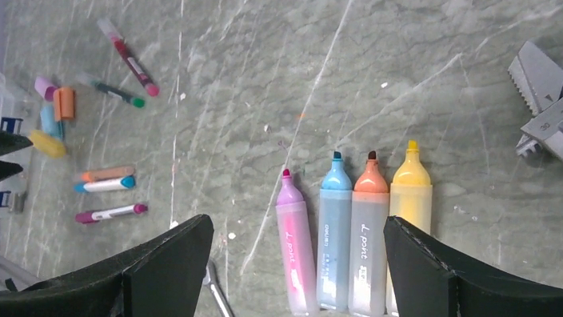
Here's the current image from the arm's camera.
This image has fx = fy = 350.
How far to the left or right of where the gripper is pointing is the blue cap at (128, 181) in m? -> left: 0.191 metres
Report the distance the blue cap at (128, 181) lies ahead of the fingertips along the gripper's heading. Measure in m. -> 0.153 metres
